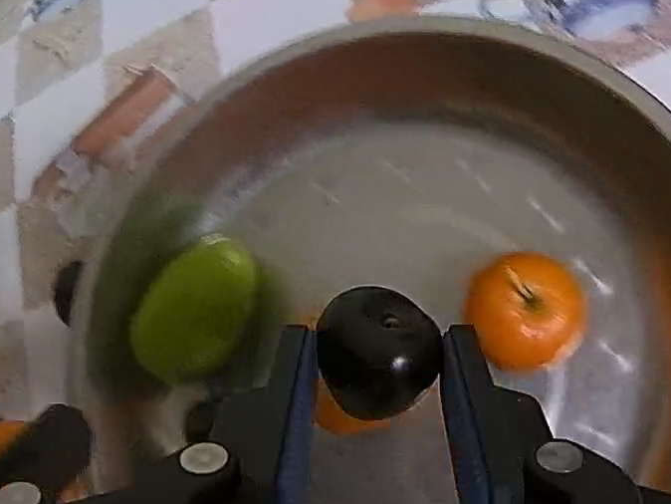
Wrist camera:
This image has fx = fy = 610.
Input: Give me the depth of the dark round fruit at <376, 340>. Give it in cm. Round it.
Output: About 12cm
Input: width of the dark round fruit at <376, 340>, in cm? Round it.
Output: About 3cm
